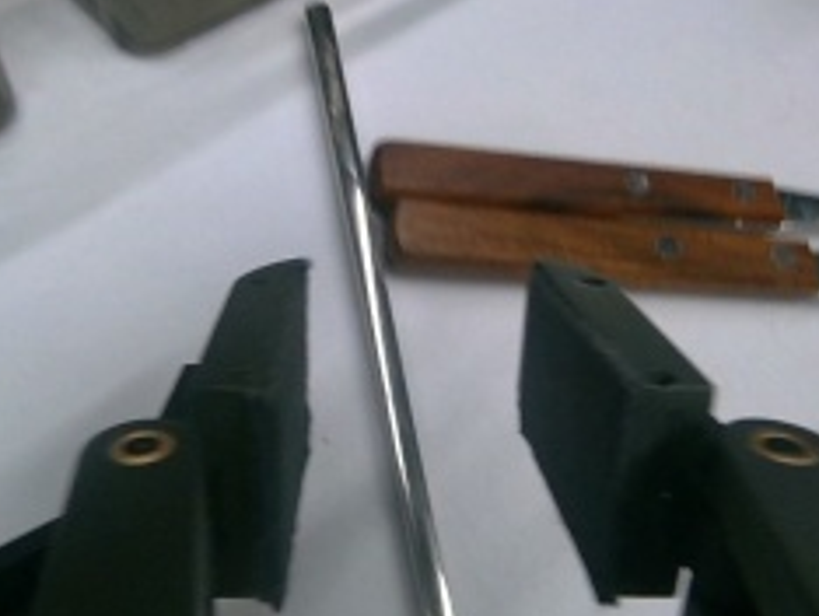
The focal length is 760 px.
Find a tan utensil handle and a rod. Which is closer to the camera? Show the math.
Tan utensil handle: at (428, 173), depth ≈ 17.2 cm
Rod: at (428, 579), depth ≈ 13.5 cm
Compare the depths: 13.5 < 17.2
Closer to the camera: rod
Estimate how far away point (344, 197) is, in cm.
17.8
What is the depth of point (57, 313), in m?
0.155
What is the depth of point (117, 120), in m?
0.183
